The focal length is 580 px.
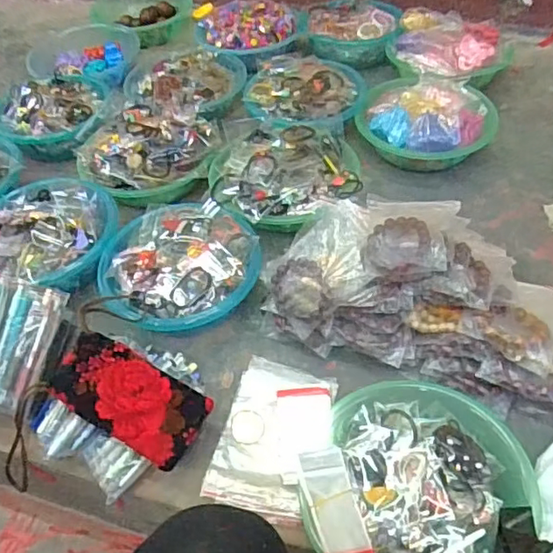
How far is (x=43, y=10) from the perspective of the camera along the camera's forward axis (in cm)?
166.9

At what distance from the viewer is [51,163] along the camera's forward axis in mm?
1097

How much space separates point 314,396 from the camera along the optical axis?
0.730 m

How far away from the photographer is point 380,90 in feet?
3.488

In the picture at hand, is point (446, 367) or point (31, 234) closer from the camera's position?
point (446, 367)

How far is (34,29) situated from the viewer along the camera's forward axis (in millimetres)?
1511

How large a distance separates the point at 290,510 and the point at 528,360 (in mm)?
327

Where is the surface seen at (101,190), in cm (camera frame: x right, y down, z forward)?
(-27.1, -13.4, 89.8)

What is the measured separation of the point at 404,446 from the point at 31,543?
0.574 m

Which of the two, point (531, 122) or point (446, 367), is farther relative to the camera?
point (531, 122)

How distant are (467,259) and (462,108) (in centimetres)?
38.4

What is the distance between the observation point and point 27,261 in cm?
81.1

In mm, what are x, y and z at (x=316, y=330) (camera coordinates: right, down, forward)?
(53, 71, 761)

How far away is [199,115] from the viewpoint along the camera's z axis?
3.379 feet

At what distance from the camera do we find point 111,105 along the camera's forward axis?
1.026 metres

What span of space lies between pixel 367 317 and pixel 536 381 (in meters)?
0.214

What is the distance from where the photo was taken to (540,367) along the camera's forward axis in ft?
2.206

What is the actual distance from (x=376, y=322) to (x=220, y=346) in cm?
22.0

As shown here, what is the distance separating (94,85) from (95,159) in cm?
30.2

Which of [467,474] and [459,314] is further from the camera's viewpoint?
[459,314]

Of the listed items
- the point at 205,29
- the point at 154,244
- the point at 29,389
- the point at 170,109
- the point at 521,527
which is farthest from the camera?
the point at 205,29

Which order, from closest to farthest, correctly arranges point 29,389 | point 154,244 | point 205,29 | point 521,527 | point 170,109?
point 521,527, point 29,389, point 154,244, point 170,109, point 205,29

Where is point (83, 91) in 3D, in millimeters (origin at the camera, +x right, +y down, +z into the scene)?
(-380, -364, 1139)
